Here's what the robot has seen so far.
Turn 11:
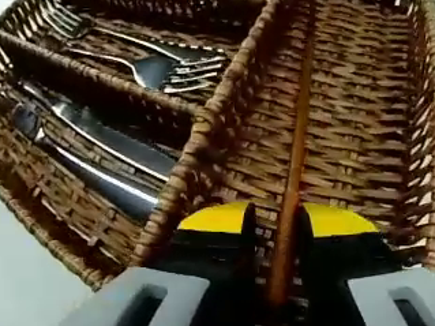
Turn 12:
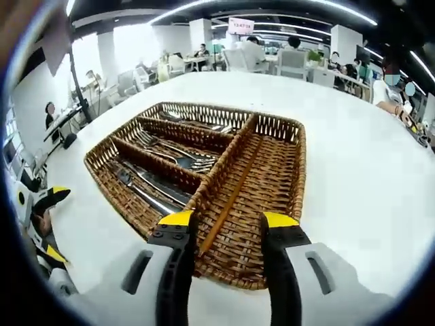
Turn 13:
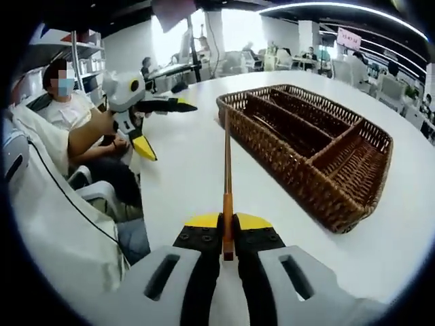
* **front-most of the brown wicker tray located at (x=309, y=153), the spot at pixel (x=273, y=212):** The spot at pixel (x=273, y=212)
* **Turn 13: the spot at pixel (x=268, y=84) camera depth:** 0.565 metres
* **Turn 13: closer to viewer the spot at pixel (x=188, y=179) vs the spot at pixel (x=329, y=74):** The spot at pixel (x=188, y=179)
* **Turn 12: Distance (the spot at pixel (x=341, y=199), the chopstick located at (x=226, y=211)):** 0.178 metres
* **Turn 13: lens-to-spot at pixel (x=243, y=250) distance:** 0.062 metres
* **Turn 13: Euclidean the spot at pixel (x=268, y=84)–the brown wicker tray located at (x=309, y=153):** 0.463 metres
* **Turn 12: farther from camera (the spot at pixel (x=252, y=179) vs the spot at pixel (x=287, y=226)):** The spot at pixel (x=252, y=179)
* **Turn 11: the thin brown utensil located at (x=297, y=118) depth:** 0.155 metres
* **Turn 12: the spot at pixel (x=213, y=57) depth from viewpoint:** 3.481 metres
